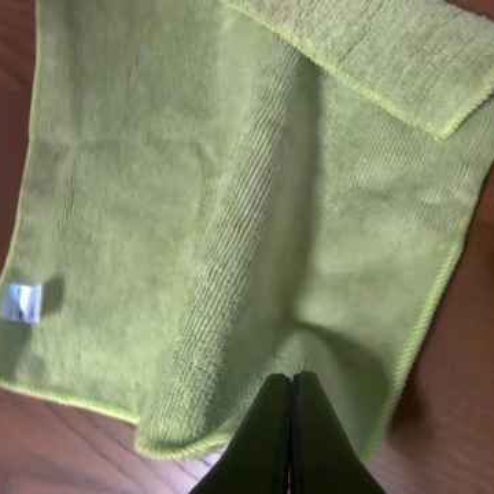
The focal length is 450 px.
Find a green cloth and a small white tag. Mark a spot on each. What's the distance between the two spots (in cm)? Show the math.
Green cloth: at (268, 132), depth ≈ 20.3 cm
Small white tag: at (21, 303), depth ≈ 25.8 cm
Difference across the image ≈ 17.0 cm
Depth difference = 25.8 - 20.3 = 5.5 cm
Total distance = sqrt(difference across the image^2 + depth difference^2) = sqrt(17.0^2 + 5.5^2) = 17.9 cm
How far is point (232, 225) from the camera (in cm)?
19.6
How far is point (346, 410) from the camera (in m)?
0.19
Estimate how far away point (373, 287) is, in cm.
19.9
